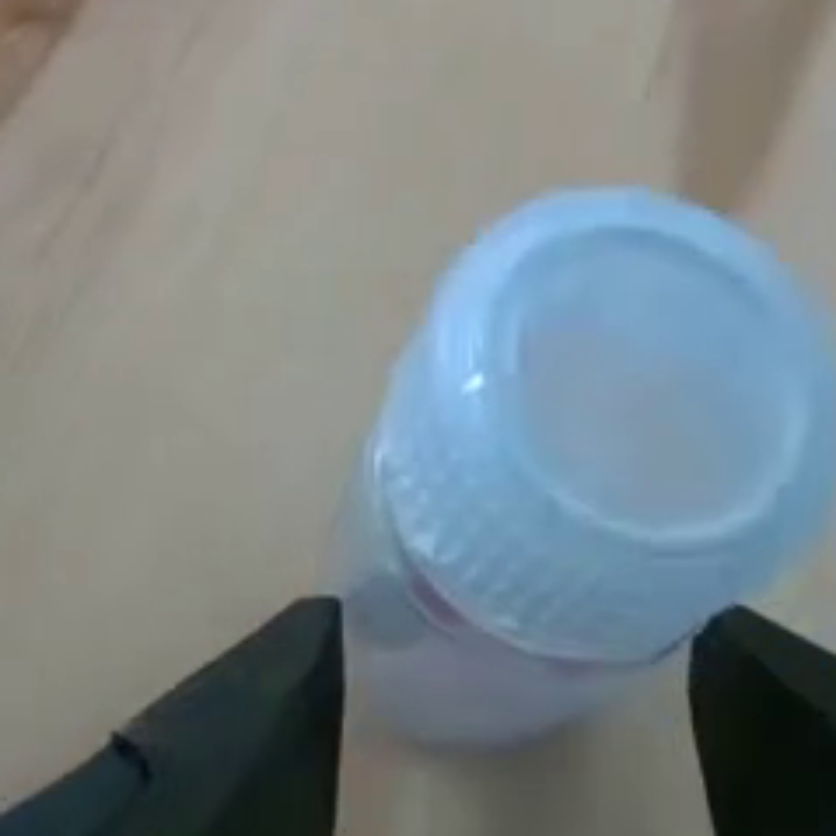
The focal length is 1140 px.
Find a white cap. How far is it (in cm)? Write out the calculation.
Position in the image: (610, 449)
Opposite edges: (441, 595), (775, 261)
Apparent span = √((775 − 441)² + (595 − 261)²) = 472 px
Physical span ≈ 3.6 cm
Depth = focal length × physical span / apparent span = 1140 × 3.6 / 472 = 8.7 cm
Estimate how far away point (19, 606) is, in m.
0.123
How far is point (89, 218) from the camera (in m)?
0.141
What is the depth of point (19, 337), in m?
0.134
